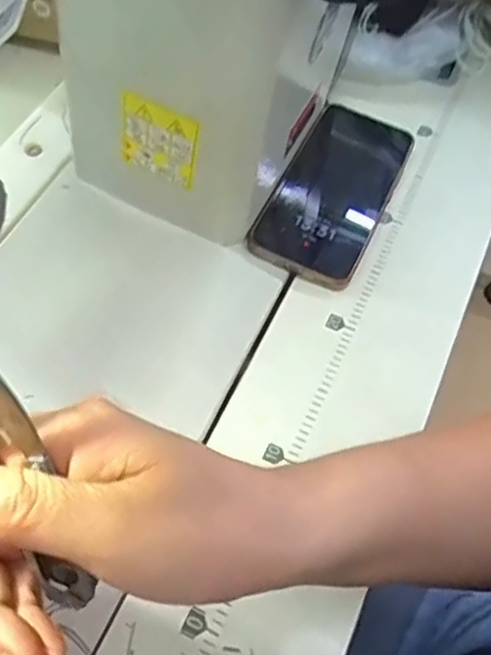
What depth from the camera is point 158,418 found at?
16.01 inches

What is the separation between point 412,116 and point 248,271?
0.198m

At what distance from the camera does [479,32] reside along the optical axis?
1.860 feet

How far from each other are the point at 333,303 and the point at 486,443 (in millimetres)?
168

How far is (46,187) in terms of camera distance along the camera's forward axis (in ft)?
1.523

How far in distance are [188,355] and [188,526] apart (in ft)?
0.754

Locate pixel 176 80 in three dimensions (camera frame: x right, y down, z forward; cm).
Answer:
(-3.7, -13.3, 36.2)

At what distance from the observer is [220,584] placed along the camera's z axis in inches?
8.27

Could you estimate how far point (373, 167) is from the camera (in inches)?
21.44

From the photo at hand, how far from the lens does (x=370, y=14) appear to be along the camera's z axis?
21.92 inches

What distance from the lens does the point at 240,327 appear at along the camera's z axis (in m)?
0.435

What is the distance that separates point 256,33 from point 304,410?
0.696 ft

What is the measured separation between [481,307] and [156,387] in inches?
42.18

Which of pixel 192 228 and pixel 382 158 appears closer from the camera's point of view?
pixel 192 228

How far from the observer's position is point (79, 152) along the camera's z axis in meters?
0.443

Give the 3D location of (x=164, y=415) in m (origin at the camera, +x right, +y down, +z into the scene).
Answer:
(-0.048, 0.052, 0.406)

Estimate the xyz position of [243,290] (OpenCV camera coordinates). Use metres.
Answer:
(-0.002, -0.025, 0.447)

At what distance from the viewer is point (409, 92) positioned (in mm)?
538

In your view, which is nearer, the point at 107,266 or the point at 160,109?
the point at 160,109

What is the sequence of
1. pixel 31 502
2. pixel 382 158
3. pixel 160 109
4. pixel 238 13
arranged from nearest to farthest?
pixel 31 502 < pixel 238 13 < pixel 160 109 < pixel 382 158

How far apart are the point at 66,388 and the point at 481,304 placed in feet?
3.623

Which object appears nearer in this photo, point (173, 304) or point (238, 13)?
point (238, 13)

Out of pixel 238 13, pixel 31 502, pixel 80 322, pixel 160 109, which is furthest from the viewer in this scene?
pixel 80 322
